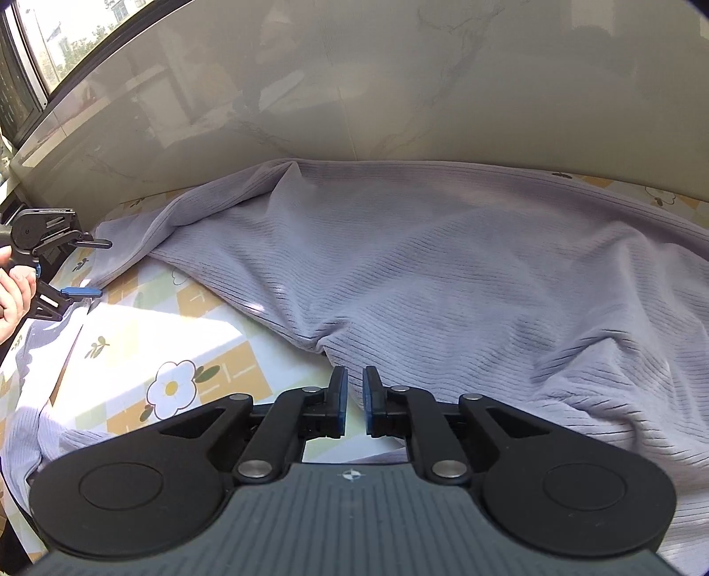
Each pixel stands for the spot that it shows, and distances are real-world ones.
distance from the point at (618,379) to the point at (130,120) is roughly 63.9 centimetres
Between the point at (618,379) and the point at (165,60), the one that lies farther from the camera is the point at (165,60).
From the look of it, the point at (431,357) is 19.2 centimetres from the camera.
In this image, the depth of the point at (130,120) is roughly 39.0 centimetres.
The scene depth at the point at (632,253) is 19.4 centimetres.
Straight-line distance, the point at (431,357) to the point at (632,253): 19.2 centimetres.
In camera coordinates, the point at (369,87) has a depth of 30.9 centimetres.
